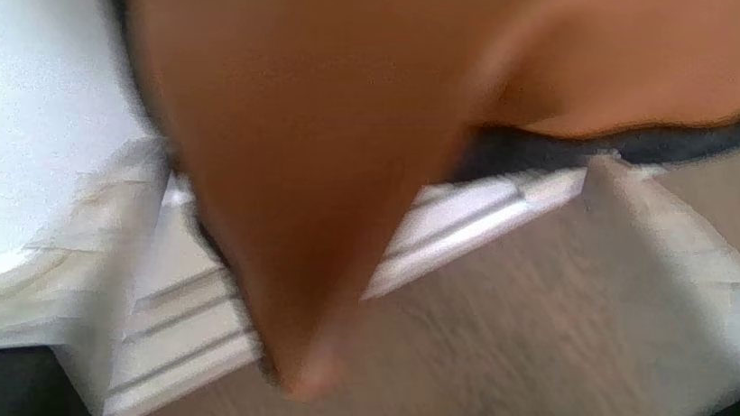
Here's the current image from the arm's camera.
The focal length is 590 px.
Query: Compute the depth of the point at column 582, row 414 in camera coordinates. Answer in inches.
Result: Roughly 31.8 in.
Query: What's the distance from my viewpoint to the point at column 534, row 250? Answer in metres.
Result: 0.869 m or so.
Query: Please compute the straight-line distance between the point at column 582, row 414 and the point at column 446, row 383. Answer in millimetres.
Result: It's about 189 mm.
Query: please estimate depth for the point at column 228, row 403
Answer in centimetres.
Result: About 66.9 cm from the camera.
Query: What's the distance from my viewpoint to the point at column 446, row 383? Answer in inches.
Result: 30.5 in.
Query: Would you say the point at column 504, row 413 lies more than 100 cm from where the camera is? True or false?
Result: false
